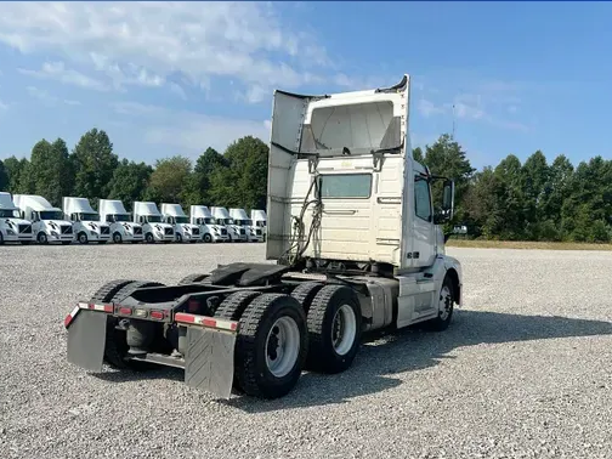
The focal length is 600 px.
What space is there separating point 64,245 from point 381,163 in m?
28.9

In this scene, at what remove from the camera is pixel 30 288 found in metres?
13.7

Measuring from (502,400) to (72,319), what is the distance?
469 cm

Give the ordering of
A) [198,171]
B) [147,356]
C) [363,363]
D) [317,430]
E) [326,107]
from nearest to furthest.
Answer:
[317,430] < [147,356] < [363,363] < [326,107] < [198,171]

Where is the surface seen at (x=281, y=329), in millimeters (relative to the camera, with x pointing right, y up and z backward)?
(-261, -1052, -6336)

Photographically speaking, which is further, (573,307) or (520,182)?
(520,182)

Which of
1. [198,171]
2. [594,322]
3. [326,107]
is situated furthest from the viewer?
[198,171]

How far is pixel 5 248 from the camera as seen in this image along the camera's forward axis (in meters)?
28.8

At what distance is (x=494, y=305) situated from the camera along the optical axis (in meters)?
13.2

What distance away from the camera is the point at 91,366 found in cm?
647

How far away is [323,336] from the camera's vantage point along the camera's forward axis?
6739 millimetres

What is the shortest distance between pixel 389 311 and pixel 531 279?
11978mm

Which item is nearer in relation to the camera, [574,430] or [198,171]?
[574,430]

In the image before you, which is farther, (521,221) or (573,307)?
(521,221)

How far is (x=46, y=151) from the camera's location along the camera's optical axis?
60250 millimetres

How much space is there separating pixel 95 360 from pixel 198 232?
128 ft

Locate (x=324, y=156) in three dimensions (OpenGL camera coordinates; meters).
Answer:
(0.29, 1.13, -9.24)

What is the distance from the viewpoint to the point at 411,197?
28.7 ft

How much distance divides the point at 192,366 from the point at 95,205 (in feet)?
163

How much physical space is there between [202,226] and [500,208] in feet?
106

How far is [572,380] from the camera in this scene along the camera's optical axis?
6.91m

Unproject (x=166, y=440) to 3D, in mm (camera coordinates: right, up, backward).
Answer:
(-1111, -1684, -4829)

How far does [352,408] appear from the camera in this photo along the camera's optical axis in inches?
223
